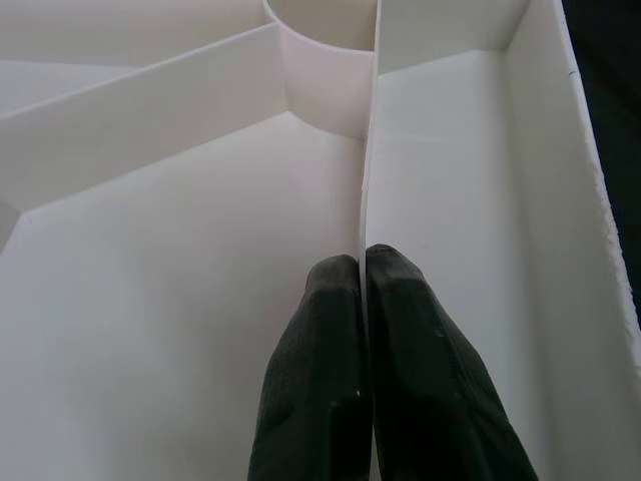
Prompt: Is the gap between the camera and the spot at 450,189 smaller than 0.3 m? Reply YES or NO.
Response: YES

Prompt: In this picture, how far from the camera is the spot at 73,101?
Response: 0.143 m

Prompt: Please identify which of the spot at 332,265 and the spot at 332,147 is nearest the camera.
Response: the spot at 332,265

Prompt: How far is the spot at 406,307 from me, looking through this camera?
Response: 0.066 m

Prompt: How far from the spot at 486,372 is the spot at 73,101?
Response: 0.158 m

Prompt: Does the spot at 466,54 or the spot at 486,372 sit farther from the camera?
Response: the spot at 466,54

